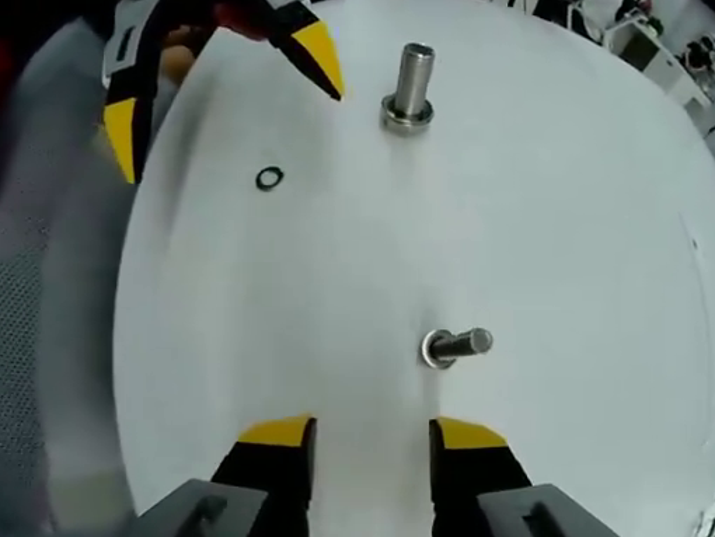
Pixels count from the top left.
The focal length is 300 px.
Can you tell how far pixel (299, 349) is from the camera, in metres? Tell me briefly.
The z-distance from the camera to pixel (299, 349) is 0.149 m.

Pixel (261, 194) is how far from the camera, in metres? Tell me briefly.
Along the camera's viewing axis, pixel (261, 194) is 0.179 m out.

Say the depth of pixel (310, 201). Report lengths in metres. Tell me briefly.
The distance between the lens and pixel (310, 201) is 0.177 m.

